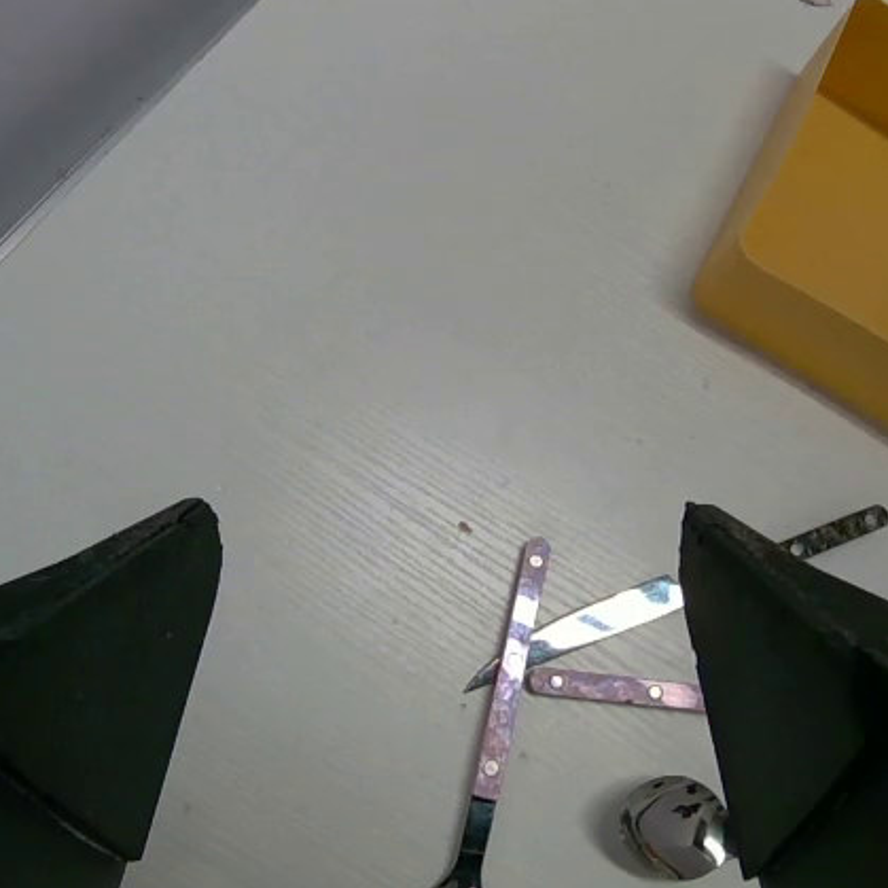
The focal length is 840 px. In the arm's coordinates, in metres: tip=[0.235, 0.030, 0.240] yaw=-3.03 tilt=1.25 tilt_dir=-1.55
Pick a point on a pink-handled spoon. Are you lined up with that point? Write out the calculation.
Pink-handled spoon: pixel (509, 687)
Going straight down, the gripper lands at: (341, 645)
Error right in the image ≈ 0.074 m
Error up in the image ≈ -0.017 m
Image right, in the arm's axes = (cos(yaw), sin(yaw)) = (cos(-3.03), sin(-3.03)) = (-0.994, -0.111)
Image up, in the arm's axes = (-sin(yaw), cos(yaw)) = (0.111, -0.994)
Move = error right × image right + error up × image up = 0.074 × (-0.994, -0.111) + (-0.017) × (0.111, -0.994) = (-0.075, 0.009) m
New position = tip + move = (0.235, 0.030) + (-0.075, 0.009) = (0.160, 0.039) m
Length of the move = √((-0.075)² + 0.009²) = 0.076 m
Lined up (within 0.02 m)? 0.076 ≥ 0.02, so no
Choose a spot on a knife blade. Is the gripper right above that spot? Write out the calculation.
Knife blade: pixel (596, 619)
Going straight down, the gripper lands at: (341, 645)
Error right in the image ≈ 0.116 m
Error up in the image ≈ 0.013 m
Image right, in the arm's axes = (cos(yaw), sin(yaw)) = (cos(-3.03), sin(-3.03)) = (-0.994, -0.111)
Image up, in the arm's axes = (-sin(yaw), cos(yaw)) = (0.111, -0.994)
Move = error right × image right + error up × image up = 0.116 × (-0.994, -0.111) + 0.013 × (0.111, -0.994) = (-0.114, -0.026) m
New position = tip + move = (0.235, 0.030) + (-0.114, -0.026) = (0.121, 0.004) m
Length of the move = √((-0.114)² + (-0.026)²) = 0.117 m
Lined up (within 0.02 m)? 0.117 ≥ 0.02, so no
